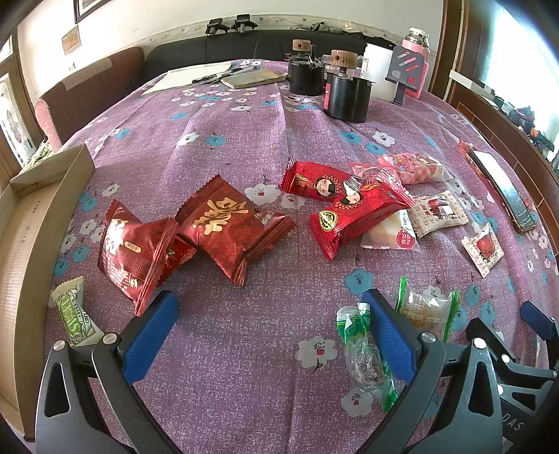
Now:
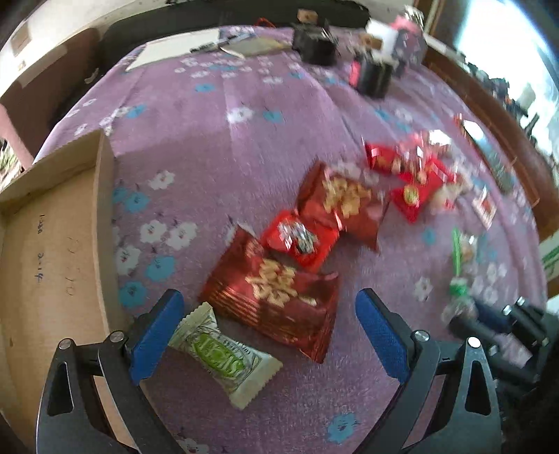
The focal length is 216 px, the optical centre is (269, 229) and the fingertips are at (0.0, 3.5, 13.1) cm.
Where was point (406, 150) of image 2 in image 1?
[359, 172]
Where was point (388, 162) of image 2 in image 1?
[313, 182]
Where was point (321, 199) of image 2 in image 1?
[197, 217]
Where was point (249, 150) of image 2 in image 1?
[173, 169]
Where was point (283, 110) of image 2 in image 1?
[230, 134]
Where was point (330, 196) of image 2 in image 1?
[206, 214]
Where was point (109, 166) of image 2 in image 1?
[83, 174]
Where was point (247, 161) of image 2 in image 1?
[167, 178]
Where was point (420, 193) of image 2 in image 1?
[342, 218]
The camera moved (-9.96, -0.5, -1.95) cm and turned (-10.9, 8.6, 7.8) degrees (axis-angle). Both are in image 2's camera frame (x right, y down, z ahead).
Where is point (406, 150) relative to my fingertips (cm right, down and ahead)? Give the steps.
Same point in image 1: (359, 172)
Lens distortion: too large to triangulate
Depth by eye ≈ 18.0 cm
Right of the camera ≈ 14.2 cm
Down from the camera ≈ -8.2 cm
Offset = (right, down, depth) − fingertips = (14.2, -8.2, 18.0) − (0.0, 3.5, 13.1) = (14.2, -11.7, 4.9) cm
Between the fingers? no
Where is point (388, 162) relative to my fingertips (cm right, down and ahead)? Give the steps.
Same point in image 1: (313, 182)
Lens distortion: too large to triangulate
Depth by eye ≈ 15.8 cm
Right of the camera ≈ 10.2 cm
Down from the camera ≈ -5.7 cm
Offset = (right, down, depth) − fingertips = (10.2, -5.7, 15.8) − (0.0, 3.5, 13.1) = (10.2, -9.2, 2.7) cm
Between the fingers? no
